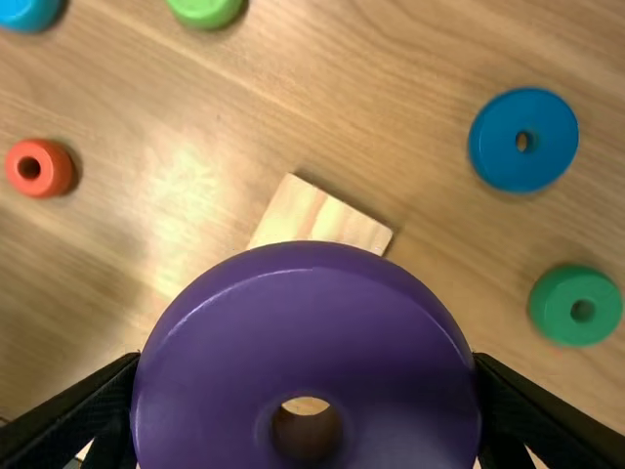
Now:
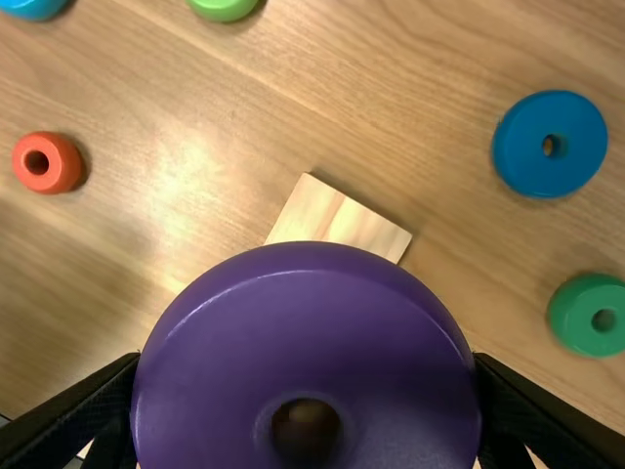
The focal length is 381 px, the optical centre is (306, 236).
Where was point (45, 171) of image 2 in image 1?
[37, 176]
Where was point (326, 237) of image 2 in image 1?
[310, 235]
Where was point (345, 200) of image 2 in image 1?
[327, 199]
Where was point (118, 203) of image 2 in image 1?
[109, 206]
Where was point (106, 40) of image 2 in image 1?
[95, 50]
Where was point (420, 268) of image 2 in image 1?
[403, 263]
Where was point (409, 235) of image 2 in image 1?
[390, 231]
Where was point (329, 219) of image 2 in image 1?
[312, 217]
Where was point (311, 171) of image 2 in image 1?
[294, 171]
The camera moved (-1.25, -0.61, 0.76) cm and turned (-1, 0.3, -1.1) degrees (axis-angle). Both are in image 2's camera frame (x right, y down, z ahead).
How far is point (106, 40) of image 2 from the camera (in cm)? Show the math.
Same point in image 1: (95, 50)
Lens distortion: small
Corrected for the turn = (95, 50) rotated by (1, -0.3, 1.1) degrees = (94, 37)
Disparity in x = 94 - 106 = -12 px
Pixels from centre = 94 - 306 = -212 px
Depth = (focal length × move right - pixels from centre × move ahead) / disparity = (381 × (-1.25) - (-212) × 0.76) / (-12) = (-476.25 - (-161.12)) / (-12) = -315.13 / (-12) = 26.3 cm
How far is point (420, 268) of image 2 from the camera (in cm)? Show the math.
Same point in image 1: (403, 263)
Lens distortion: small
Corrected for the turn = (403, 263) rotated by (1, -0.3, 1.1) degrees = (400, 258)
Disparity in x = 400 - 420 = -20 px
Pixels from centre = 400 - 306 = 94 px
Depth = (focal length × move right - pixels from centre × move ahead) / disparity = (381 × (-1.25) - 94 × 0.76) / (-20) = (-476.25 - 71.44) / (-20) = -547.69 / (-20) = 27.4 cm
